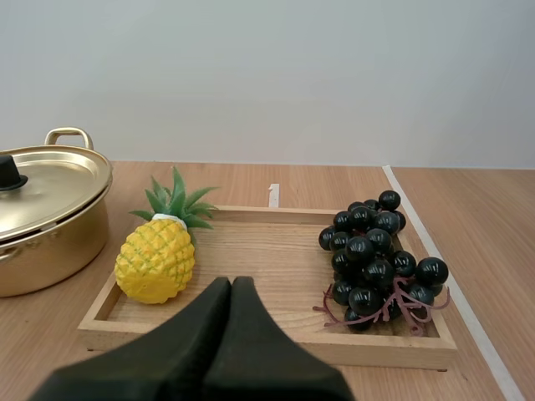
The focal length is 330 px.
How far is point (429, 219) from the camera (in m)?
0.370
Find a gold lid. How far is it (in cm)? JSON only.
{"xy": [68, 175], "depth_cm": 31.0}
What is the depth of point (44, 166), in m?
0.329
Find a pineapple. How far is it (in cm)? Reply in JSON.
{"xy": [155, 262], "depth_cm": 22.8}
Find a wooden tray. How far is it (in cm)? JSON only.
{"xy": [266, 244], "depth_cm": 32.2}
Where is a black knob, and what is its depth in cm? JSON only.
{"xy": [12, 180], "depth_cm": 27.7}
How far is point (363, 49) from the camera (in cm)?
39.1
